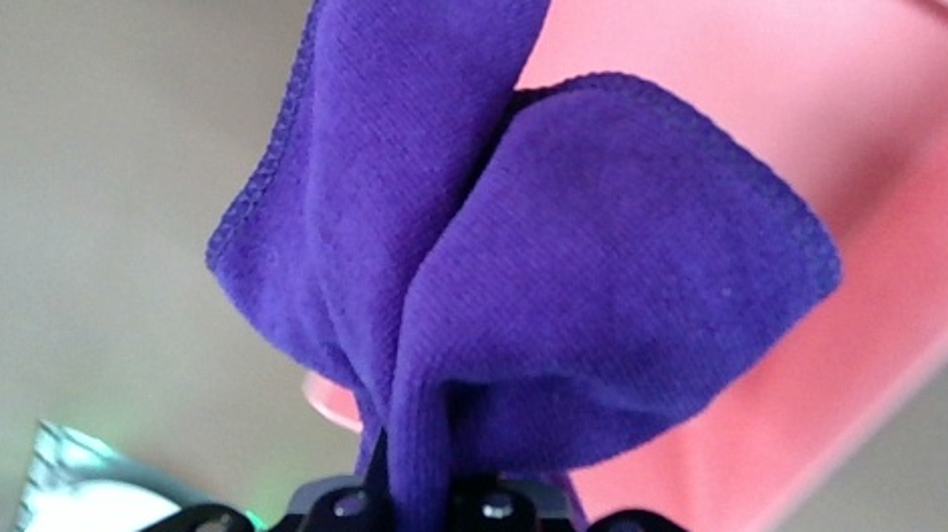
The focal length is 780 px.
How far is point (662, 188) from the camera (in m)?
0.130
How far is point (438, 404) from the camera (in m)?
0.125
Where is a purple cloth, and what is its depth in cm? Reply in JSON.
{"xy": [531, 273], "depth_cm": 12.5}
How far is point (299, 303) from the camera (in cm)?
15.0
